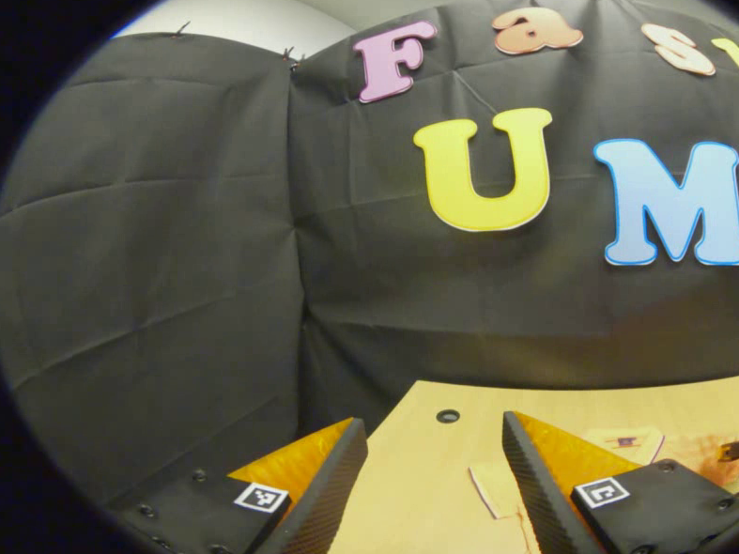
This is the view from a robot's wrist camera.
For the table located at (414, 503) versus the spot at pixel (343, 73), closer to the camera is the table located at (414, 503).
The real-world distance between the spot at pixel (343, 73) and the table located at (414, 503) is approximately 65.9 inches.
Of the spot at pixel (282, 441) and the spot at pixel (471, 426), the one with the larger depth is the spot at pixel (282, 441).
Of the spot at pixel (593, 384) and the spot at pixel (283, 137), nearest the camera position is the spot at pixel (593, 384).
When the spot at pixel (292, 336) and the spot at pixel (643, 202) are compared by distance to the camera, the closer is the spot at pixel (643, 202).
